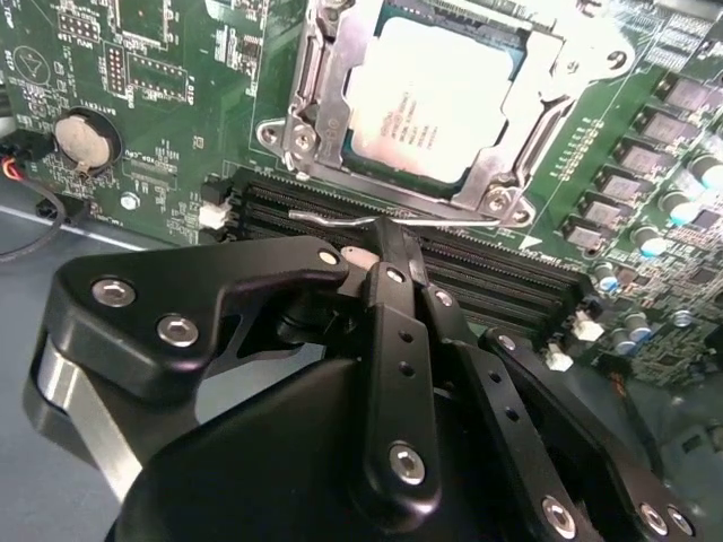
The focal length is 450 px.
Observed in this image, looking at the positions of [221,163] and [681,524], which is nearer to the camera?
[681,524]

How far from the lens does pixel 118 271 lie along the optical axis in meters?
0.076

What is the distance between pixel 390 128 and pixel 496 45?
0.038 m

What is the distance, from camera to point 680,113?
133mm

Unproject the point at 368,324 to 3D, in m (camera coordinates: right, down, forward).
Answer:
(0.002, 0.012, 0.098)

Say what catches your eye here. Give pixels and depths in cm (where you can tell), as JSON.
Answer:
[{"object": "thin wire lever", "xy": [334, 223]}, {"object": "cpu", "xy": [435, 95], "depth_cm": 13.4}]

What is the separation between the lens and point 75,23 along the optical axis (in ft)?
0.468

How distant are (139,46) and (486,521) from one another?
163mm

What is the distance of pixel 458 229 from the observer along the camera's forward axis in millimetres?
172

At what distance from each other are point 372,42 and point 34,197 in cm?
15.9

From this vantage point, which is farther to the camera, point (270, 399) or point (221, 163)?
point (221, 163)

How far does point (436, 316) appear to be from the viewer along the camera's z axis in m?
0.118

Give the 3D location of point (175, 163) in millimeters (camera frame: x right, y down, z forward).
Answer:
(-70, -40, 170)

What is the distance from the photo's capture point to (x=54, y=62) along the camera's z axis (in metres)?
0.152

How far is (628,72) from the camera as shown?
0.130 metres

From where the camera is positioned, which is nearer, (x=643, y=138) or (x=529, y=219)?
(x=643, y=138)

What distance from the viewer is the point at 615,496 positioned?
0.273 feet

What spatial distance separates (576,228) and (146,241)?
173mm
